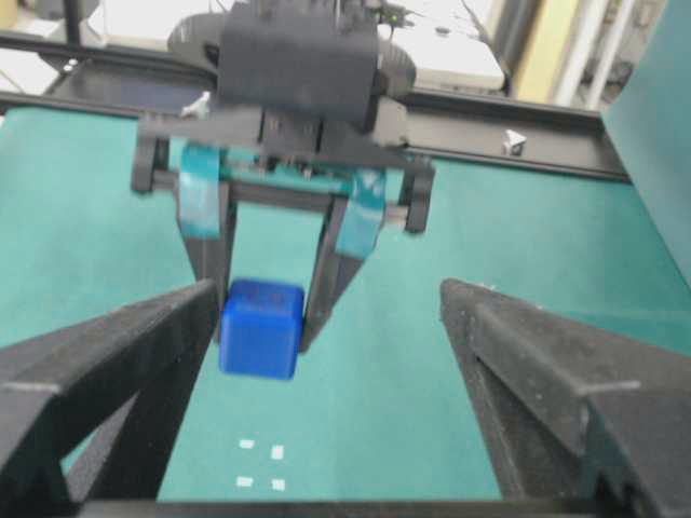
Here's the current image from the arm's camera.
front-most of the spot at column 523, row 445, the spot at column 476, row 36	The spot at column 523, row 445.
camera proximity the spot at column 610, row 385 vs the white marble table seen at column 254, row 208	Not in the image.
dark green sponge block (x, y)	Not found.
